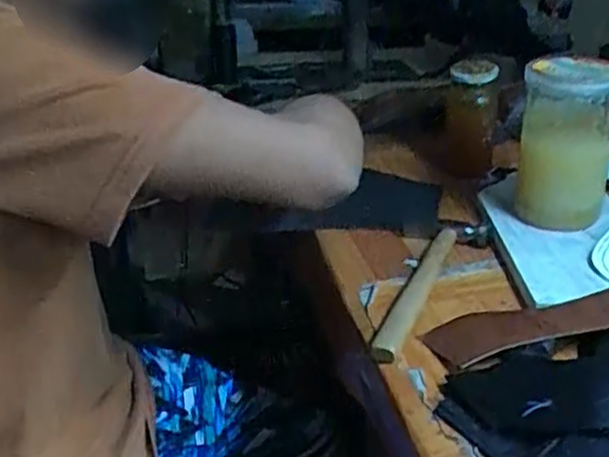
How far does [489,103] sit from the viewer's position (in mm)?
918

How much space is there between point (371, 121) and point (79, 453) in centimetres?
61.4

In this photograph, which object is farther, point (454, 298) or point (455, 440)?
point (454, 298)

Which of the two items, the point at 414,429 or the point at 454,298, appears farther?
the point at 454,298

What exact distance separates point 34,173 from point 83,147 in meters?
0.039

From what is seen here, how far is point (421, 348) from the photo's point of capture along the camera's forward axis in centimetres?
60.4

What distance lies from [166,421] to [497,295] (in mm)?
409

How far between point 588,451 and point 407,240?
0.379 metres

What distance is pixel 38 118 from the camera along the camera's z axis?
0.520 m

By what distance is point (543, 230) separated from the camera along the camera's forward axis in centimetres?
74.8

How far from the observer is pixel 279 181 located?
24.20 inches

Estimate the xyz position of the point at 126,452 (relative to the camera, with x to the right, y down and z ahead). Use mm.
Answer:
(-182, 230, 726)

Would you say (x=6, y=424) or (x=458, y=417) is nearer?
(x=458, y=417)

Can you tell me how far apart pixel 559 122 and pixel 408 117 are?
30.7cm

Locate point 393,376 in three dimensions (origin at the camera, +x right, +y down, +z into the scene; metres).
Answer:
(0.073, 0.121, 0.574)

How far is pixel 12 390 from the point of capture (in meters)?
0.680

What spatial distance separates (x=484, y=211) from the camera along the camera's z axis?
31.23 inches

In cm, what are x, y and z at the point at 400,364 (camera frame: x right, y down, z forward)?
(8.1, 11.5, 59.1)

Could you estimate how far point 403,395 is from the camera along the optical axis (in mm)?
560

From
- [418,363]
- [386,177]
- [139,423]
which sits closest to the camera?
[418,363]

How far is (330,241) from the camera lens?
2.684 ft

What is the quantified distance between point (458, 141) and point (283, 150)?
0.508 meters

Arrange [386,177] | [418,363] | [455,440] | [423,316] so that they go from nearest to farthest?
[455,440]
[418,363]
[423,316]
[386,177]
